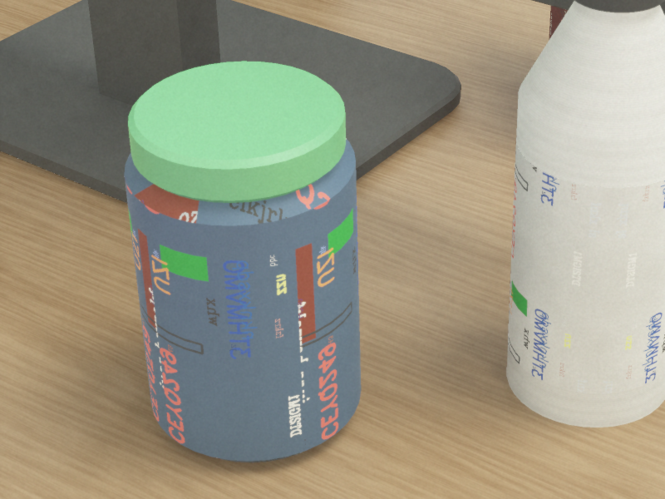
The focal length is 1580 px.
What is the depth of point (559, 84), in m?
0.487
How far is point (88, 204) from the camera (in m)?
0.674
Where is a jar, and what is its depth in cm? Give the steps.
Position in the image: (246, 258)
Endpoints: (227, 63), (274, 460)
Size in pixels = sqrt((274 - 227)^2 + (460 - 63)^2) = 400 px
Real size ≈ 13.2 cm
Distance = focal length * real size / size in pixels = 1580 * 13.2 / 400 = 52.1 cm
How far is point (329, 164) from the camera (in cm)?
48.3
